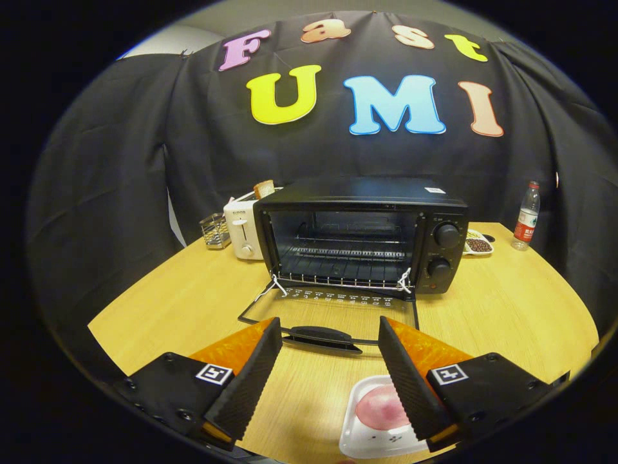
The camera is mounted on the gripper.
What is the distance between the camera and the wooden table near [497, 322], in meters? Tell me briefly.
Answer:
Around 0.204 metres.
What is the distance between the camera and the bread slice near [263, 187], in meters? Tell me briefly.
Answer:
Around 0.578 metres.
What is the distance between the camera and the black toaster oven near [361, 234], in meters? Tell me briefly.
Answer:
Around 0.496 metres.
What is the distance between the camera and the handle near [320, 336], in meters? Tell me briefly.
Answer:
Around 0.232 metres.
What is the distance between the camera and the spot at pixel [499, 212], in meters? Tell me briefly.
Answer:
Around 0.590 metres.
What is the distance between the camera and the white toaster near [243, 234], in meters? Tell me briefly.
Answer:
Around 0.486 metres.
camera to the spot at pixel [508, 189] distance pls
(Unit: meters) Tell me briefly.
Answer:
0.542 metres from the camera.
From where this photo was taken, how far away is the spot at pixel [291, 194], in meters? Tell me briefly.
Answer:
Around 0.375 metres.
